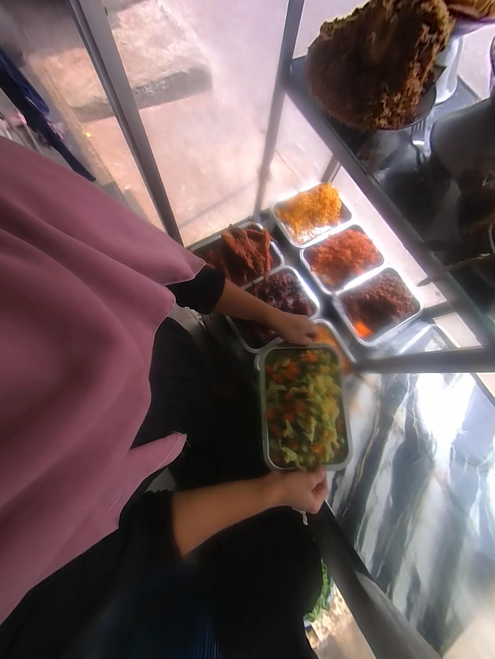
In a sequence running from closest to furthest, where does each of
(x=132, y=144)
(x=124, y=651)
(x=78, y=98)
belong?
(x=132, y=144) < (x=124, y=651) < (x=78, y=98)

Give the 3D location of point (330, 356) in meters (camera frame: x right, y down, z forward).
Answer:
(0.187, 0.062, 0.468)

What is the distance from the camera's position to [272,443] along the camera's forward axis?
42.7 centimetres

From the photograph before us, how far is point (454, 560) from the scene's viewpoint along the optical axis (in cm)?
50.7

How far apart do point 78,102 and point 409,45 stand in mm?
2248

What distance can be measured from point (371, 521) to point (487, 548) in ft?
0.97

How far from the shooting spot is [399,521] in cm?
52.5

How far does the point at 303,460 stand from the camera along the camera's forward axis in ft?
1.36

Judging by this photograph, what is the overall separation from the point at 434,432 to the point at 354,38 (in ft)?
2.72

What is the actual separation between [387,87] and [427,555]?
930 mm

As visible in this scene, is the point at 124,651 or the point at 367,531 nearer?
the point at 367,531

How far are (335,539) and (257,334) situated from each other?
2.211 feet

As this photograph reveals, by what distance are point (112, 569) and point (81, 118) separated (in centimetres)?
271.3

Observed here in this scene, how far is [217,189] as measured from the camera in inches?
67.04

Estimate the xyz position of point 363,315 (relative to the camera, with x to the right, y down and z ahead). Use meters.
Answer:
(0.346, -0.043, 0.620)

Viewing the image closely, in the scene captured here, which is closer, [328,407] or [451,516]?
[328,407]

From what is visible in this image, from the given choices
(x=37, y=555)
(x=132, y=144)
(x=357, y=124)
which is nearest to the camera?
(x=37, y=555)

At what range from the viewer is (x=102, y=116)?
1.47 meters

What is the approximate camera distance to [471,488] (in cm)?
55.6

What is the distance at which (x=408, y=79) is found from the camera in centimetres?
25.3

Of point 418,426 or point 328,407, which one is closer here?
point 328,407

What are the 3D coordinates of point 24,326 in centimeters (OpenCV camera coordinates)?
(-13.9, -0.2, 12.9)

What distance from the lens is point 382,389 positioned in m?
0.60
